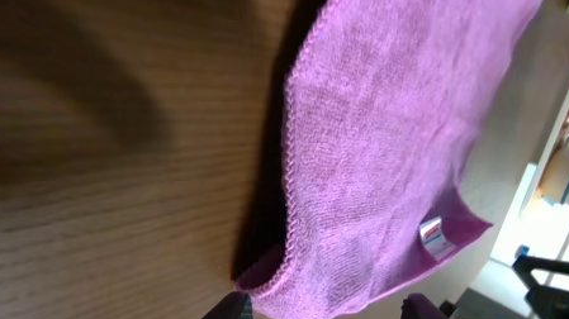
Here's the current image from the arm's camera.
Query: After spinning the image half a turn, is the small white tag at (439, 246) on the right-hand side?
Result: no
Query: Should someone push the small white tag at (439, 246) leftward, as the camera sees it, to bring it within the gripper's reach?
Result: yes
